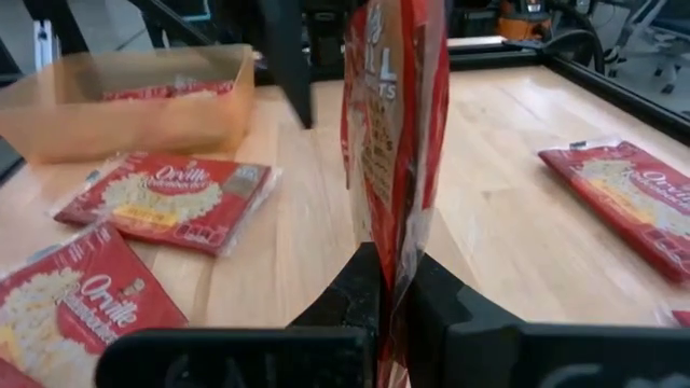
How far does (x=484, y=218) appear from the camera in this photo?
0.293m

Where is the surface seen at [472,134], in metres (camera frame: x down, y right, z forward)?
(-0.072, 0.145, 0.405)

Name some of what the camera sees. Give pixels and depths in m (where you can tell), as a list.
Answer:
- basket (128, 108): 0.340 m
- bag (390, 128)

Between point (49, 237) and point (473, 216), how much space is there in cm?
35.4

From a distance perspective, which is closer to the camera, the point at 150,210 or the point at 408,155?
the point at 408,155

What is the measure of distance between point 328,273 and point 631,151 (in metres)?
0.324

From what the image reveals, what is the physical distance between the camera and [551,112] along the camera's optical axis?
17.39 inches

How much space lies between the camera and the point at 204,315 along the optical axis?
0.227 m

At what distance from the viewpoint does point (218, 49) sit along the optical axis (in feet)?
1.583

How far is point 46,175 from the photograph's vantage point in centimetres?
35.8

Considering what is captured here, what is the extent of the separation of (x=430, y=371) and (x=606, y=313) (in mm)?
220

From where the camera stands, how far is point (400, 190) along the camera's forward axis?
7.5 centimetres

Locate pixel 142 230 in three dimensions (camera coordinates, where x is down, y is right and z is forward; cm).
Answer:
(2.7, -16.4, 27.8)

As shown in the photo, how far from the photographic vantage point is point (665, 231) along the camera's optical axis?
25.6 cm

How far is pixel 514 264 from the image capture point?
25.4cm

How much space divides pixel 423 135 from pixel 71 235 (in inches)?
12.98

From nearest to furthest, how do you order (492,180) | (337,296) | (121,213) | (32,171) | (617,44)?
(337,296)
(121,213)
(492,180)
(32,171)
(617,44)

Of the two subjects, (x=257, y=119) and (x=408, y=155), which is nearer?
(x=408, y=155)
